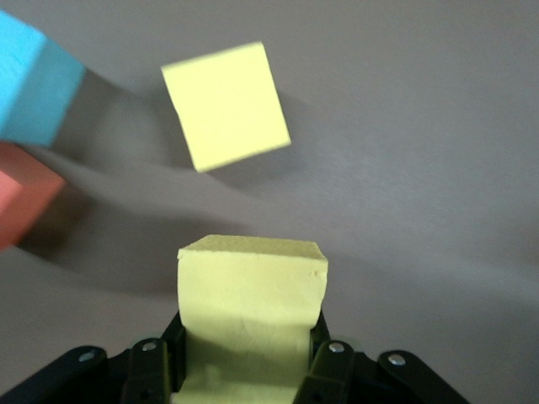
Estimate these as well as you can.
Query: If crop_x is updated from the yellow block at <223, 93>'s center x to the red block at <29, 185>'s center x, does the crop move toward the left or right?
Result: Left
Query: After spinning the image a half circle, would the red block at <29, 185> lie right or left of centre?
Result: Right
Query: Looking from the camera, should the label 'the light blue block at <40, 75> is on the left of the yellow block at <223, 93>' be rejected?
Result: No
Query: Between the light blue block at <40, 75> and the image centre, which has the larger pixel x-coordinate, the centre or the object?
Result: The centre
